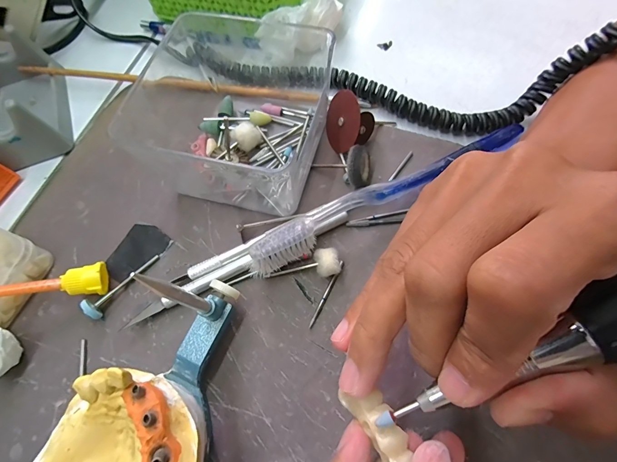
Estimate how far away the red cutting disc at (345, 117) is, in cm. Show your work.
Edge pixels: (343, 89), (342, 153)
True size parallel to the image plane: about 4.2 cm
Size in the image = sqrt((343 - 342)^2 + (153 - 89)^2) = 64 px
Focal length: about 320 px
Depth = focal length * true size / size in the image = 320 * 4.2 / 64 = 21.0 cm
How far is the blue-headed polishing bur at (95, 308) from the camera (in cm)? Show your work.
Edge pixels: (79, 306), (159, 257)
True size parallel to the image plane: about 5.4 cm
Size in the image = sqrt((159 - 79)^2 + (306 - 257)^2) = 94 px
Depth = focal length * true size / size in the image = 320 * 5.4 / 94 = 18.4 cm
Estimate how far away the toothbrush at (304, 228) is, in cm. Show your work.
Edge pixels: (251, 266), (518, 124)
True size parallel to the image plane: about 17.9 cm
Size in the image = sqrt((518 - 251)^2 + (266 - 124)^2) = 302 px
Depth = focal length * true size / size in the image = 320 * 17.9 / 302 = 19.0 cm
